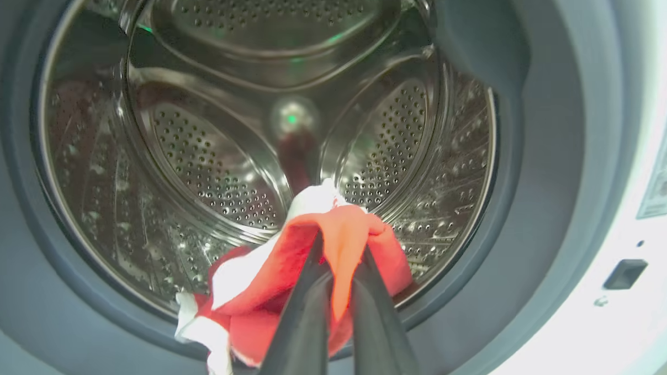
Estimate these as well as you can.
Figure out whether pixel x=598, y=44 or pixel x=139, y=330 is nearer the camera.
pixel x=598, y=44
the depth at pixel x=541, y=68 in meters?
0.094 m
So how far away from us is pixel x=576, y=245 in this picture in meters?
0.116 m
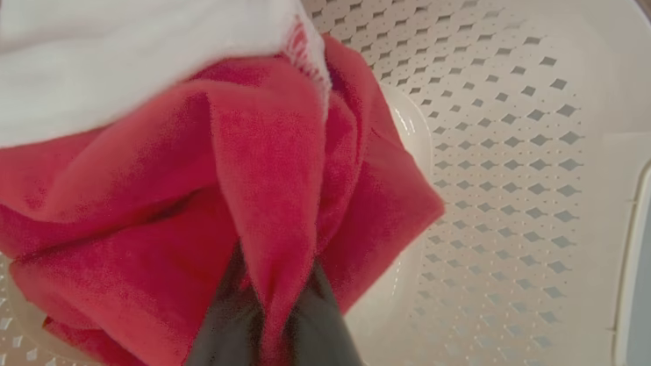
Figure out whether pixel x=568, y=61 or pixel x=511, y=175 is nearer the camera.
pixel x=568, y=61
the depth at pixel x=641, y=168 in meters?
0.162 m
So how far away from us is pixel x=540, y=145 in this picture in meters?
0.189 m
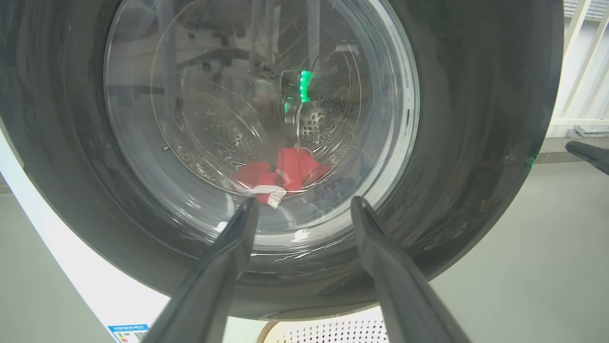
Figure out whether pixel x=154, y=266 or pixel x=88, y=140 is nearer the camera.
pixel x=88, y=140
the depth at pixel x=490, y=306 in meters?
0.505 m
So how far away from us is pixel x=103, y=79 in this picture in meters?
0.226 m
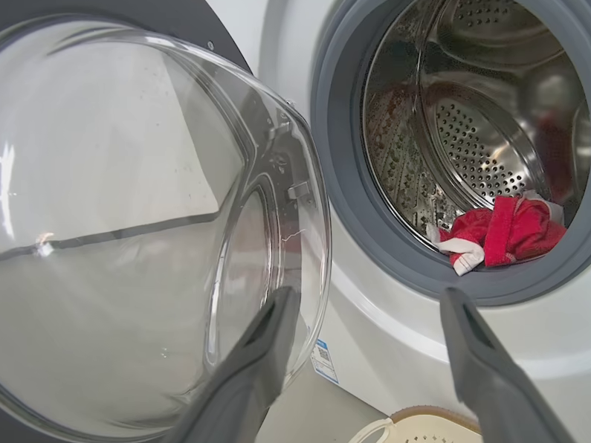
Figure out whether pixel x=570, y=322 or pixel x=341, y=158 is nearer the camera.
pixel x=570, y=322
the depth at pixel x=375, y=41 in meters?
0.393 m
So how far away from us is pixel x=363, y=353 in this picture in meters?
0.524 m
